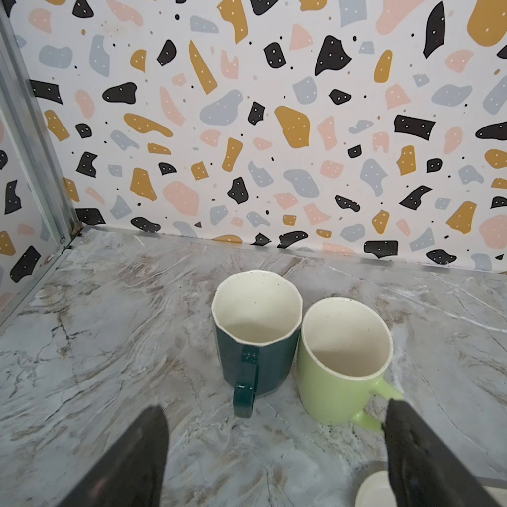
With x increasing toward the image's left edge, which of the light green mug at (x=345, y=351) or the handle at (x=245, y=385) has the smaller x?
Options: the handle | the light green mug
the light green mug

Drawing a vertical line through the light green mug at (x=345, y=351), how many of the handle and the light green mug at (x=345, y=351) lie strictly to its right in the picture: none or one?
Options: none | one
none

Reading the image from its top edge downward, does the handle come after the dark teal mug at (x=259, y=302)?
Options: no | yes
yes

